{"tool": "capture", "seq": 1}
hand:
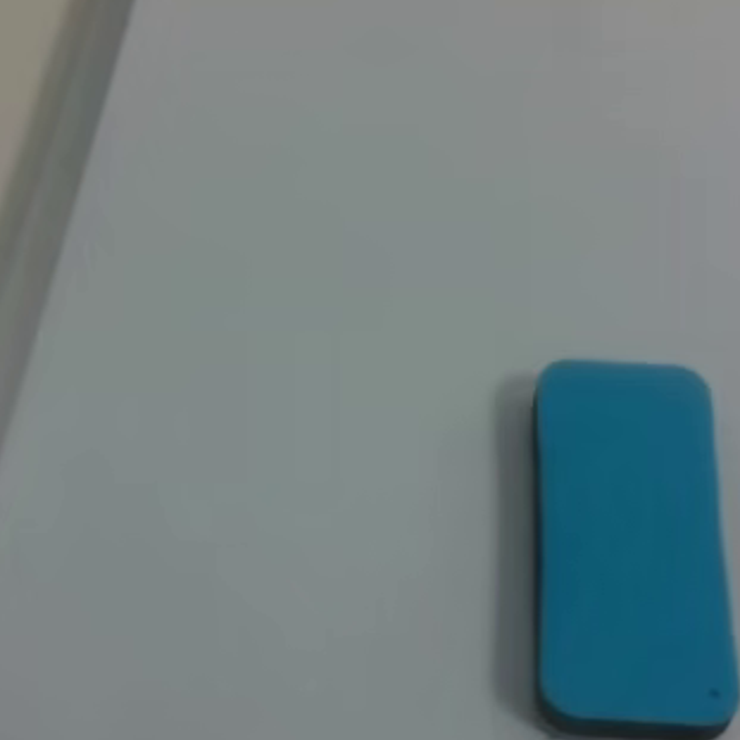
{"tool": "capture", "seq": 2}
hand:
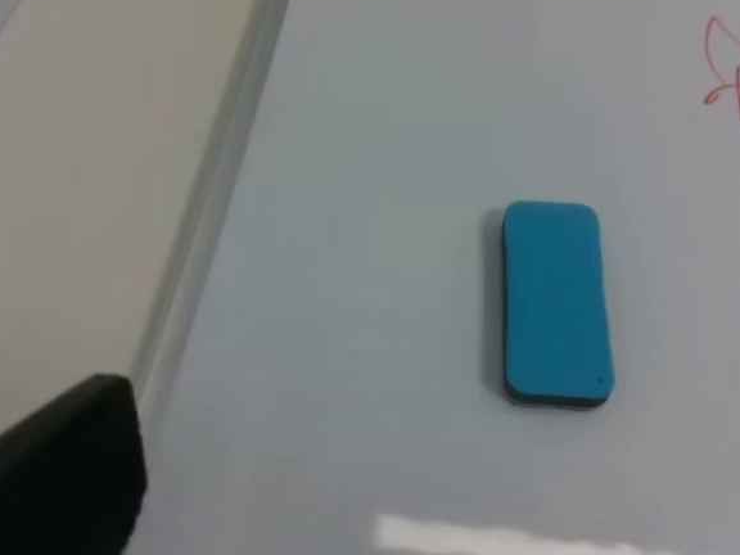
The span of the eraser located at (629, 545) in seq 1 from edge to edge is 4.8 centimetres.
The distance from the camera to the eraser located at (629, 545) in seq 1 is 36.7 centimetres.
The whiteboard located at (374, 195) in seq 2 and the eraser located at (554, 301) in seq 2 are 11.1 centimetres apart.
